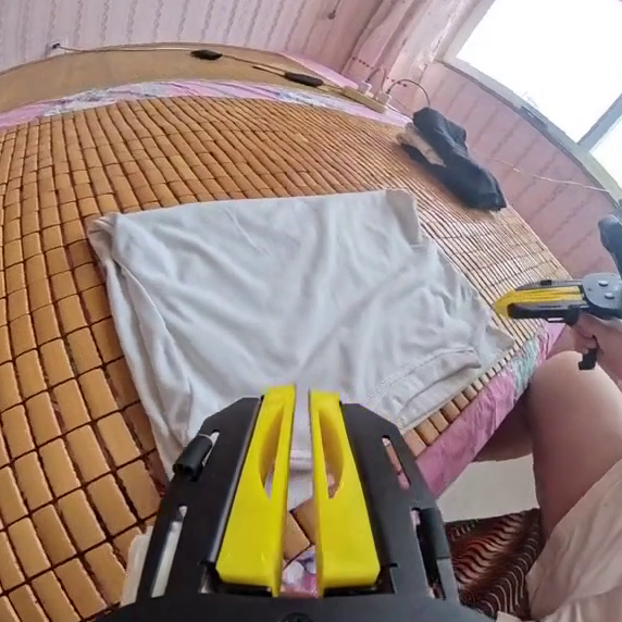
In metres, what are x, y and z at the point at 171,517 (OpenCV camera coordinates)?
(-0.036, 0.049, 0.059)

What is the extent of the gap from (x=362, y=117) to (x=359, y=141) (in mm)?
324

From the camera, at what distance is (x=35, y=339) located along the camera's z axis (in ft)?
0.707

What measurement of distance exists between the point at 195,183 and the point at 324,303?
0.922 feet

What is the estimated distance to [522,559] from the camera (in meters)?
0.261

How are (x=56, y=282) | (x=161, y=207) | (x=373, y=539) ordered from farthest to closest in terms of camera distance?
(x=161, y=207) → (x=56, y=282) → (x=373, y=539)

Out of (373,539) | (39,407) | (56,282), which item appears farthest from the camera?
(56,282)

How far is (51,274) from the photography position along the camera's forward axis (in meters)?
0.263

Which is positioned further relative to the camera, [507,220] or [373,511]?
[507,220]

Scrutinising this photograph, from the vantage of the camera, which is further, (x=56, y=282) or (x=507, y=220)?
(x=507, y=220)

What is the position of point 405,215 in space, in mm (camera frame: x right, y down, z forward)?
(169, -178, 545)

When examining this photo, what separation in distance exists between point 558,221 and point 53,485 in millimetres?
2125

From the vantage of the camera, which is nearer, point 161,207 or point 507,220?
point 161,207

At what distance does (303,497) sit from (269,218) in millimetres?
349

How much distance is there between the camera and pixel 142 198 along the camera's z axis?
0.383 m

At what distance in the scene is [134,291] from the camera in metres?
0.269

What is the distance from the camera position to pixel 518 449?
52.9cm

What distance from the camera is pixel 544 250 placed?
100.7 cm

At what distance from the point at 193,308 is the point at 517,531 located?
55.1cm

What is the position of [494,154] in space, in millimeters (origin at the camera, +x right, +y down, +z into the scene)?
(1081, -1005, 1592)

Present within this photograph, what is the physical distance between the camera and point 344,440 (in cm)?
8.8

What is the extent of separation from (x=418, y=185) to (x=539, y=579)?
853mm

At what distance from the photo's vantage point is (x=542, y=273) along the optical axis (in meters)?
0.815
